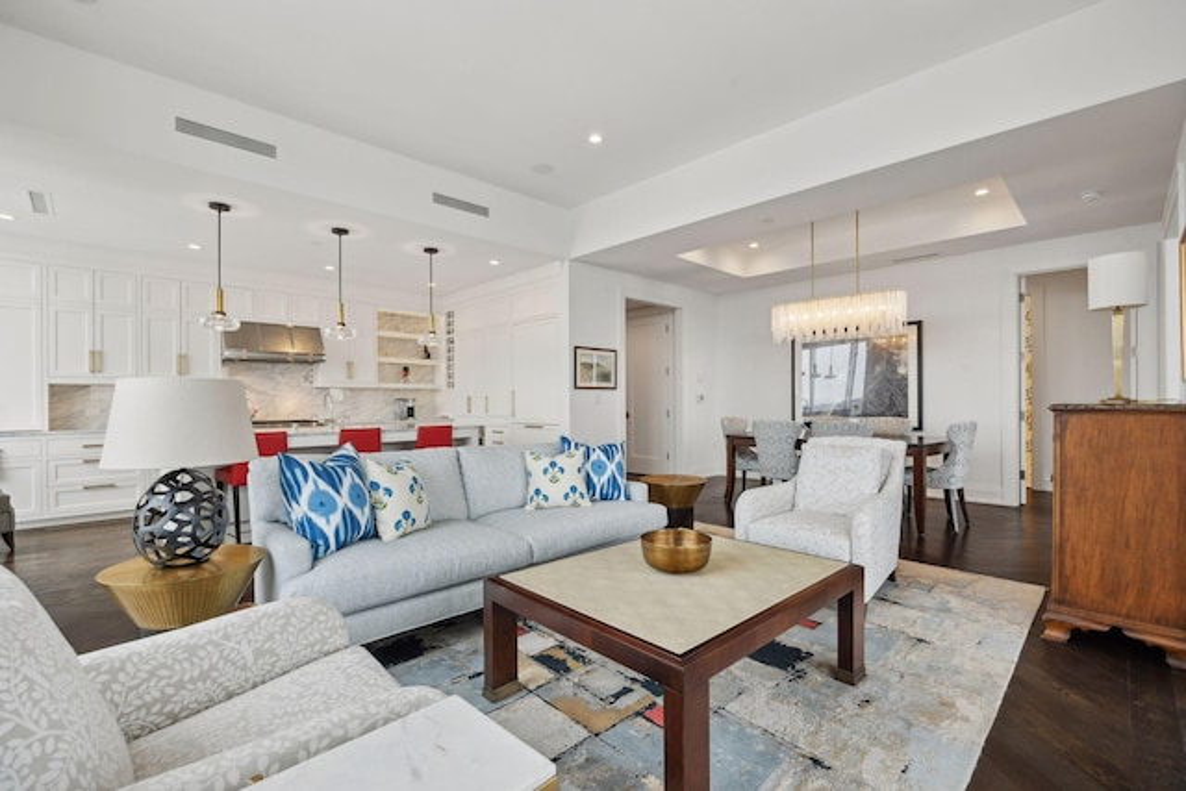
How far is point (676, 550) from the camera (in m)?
2.104
